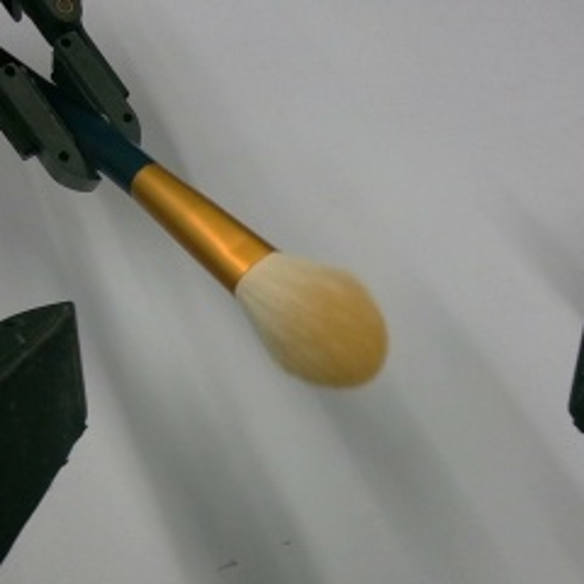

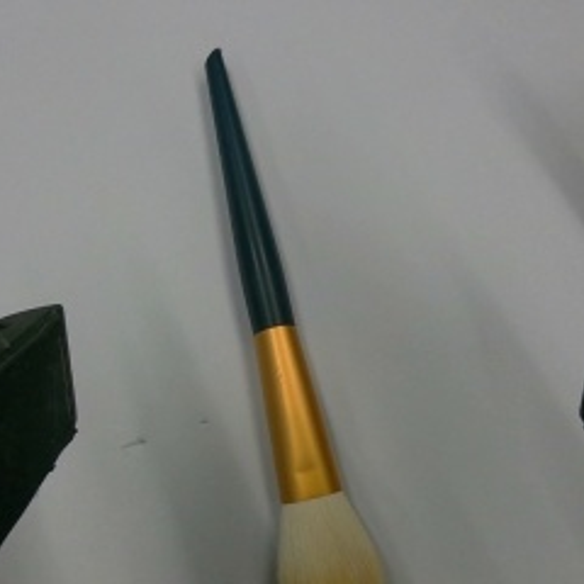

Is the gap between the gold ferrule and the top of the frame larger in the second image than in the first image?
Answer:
yes
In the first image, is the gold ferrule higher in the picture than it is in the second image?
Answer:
yes
